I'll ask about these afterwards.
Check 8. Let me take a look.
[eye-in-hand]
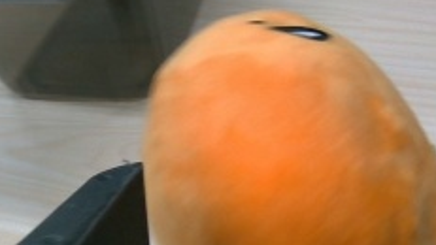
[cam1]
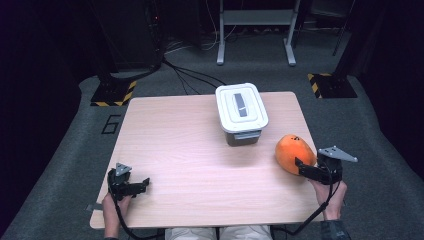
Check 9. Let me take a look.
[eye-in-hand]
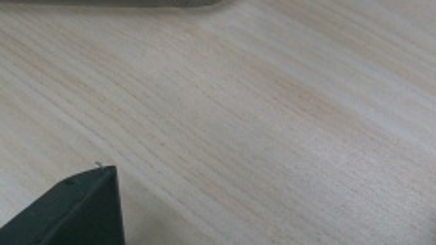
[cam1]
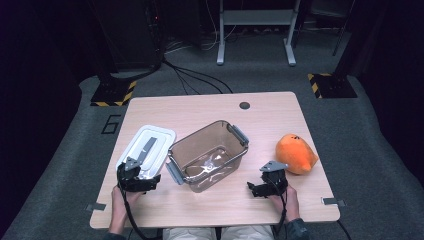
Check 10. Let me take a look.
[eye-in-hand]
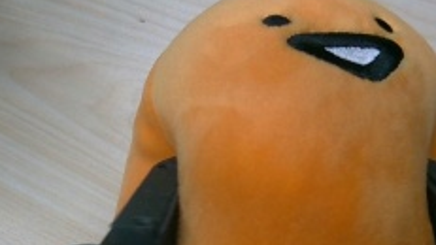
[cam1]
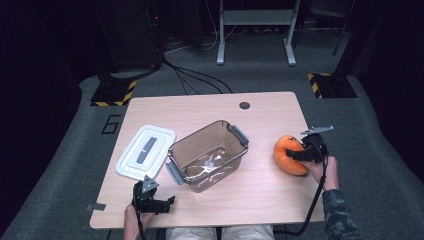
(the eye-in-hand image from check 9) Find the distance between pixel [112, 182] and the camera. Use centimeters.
The depth is 8.6cm.

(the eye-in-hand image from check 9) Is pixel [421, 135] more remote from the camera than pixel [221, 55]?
no

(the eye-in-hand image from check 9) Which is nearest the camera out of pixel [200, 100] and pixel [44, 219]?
That would be pixel [44, 219].

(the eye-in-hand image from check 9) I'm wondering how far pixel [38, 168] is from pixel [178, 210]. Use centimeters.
approx 4.1cm

